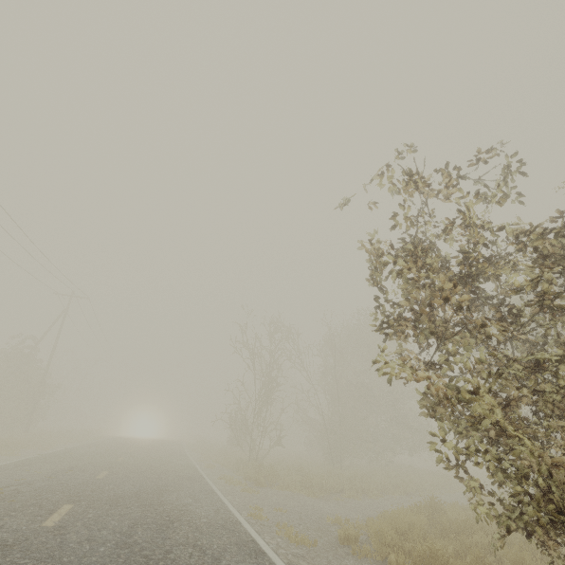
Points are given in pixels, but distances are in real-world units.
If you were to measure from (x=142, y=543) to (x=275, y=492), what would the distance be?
318 inches

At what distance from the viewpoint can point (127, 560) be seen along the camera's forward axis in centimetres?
400

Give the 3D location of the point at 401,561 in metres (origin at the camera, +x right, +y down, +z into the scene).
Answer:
(1.88, 4.42, 4.79)

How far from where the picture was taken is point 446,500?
15052 millimetres

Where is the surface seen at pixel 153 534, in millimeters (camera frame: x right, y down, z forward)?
(-2216, 4307, 5088)

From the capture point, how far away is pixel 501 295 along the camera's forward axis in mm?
4499

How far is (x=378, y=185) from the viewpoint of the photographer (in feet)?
14.3

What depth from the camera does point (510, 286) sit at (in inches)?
164

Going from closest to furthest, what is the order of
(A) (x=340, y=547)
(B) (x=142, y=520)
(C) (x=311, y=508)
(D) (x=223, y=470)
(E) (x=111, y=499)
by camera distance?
1. (B) (x=142, y=520)
2. (A) (x=340, y=547)
3. (E) (x=111, y=499)
4. (C) (x=311, y=508)
5. (D) (x=223, y=470)

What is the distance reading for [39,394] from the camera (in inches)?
945

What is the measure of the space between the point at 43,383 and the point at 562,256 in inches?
1265

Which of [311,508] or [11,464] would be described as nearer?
[311,508]

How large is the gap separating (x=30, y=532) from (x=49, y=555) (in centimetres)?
110

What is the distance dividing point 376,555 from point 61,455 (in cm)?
1469

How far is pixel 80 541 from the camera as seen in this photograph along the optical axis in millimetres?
4410

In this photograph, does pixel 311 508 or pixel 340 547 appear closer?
pixel 340 547

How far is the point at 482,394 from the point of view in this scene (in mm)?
3088

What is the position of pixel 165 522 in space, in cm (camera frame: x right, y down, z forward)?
(-227, 466, 577)

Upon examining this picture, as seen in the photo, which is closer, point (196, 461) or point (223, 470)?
point (223, 470)

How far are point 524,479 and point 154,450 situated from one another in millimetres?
22052

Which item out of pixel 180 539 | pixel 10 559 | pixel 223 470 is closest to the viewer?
pixel 10 559

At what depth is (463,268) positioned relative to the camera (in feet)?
12.0
